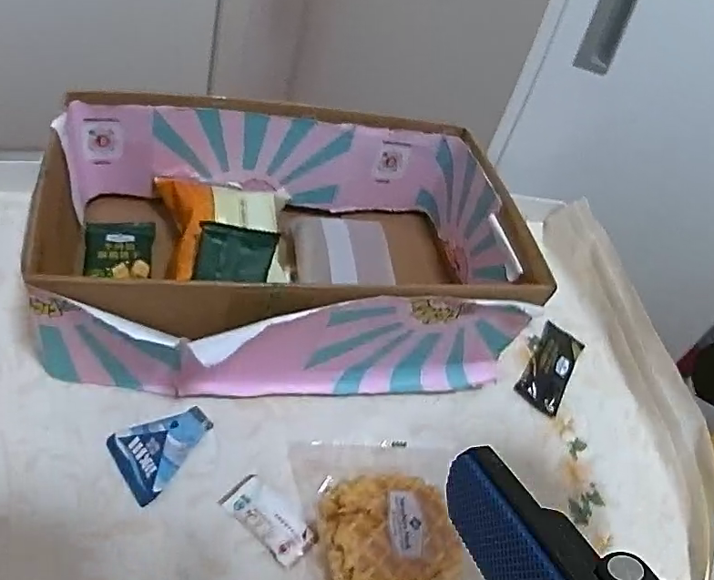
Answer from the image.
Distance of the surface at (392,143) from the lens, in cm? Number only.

43.0

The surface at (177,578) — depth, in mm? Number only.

258

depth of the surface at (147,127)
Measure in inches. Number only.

14.4

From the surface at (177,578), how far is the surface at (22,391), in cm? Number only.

15.1

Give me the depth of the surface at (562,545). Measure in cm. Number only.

8.1

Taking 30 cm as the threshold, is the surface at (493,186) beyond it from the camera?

Yes.

